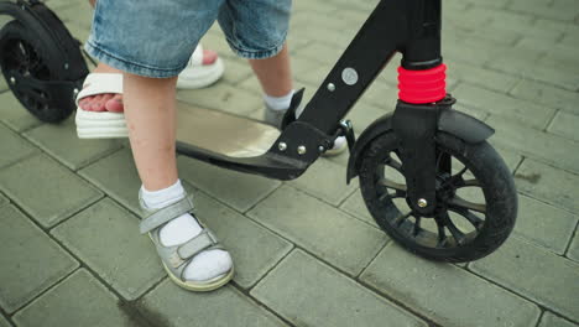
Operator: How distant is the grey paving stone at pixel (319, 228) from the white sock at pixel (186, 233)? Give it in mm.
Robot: 188
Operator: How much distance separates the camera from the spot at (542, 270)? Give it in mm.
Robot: 884
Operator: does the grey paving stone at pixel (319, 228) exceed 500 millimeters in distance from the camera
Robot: yep
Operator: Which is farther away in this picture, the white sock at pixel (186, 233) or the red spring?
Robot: white sock
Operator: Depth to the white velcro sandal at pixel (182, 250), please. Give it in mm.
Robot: 869
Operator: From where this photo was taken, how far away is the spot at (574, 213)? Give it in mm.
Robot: 965
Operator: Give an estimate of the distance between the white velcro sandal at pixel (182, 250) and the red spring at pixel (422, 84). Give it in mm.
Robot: 358
